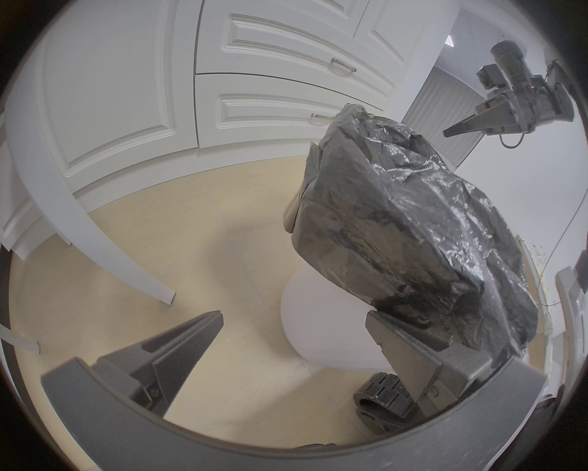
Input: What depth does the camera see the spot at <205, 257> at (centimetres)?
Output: about 28.7 cm
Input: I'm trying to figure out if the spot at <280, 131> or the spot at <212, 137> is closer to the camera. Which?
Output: the spot at <212, 137>
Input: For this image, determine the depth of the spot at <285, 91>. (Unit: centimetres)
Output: about 33.2 cm
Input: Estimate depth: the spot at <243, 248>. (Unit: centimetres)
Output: about 31.9 cm
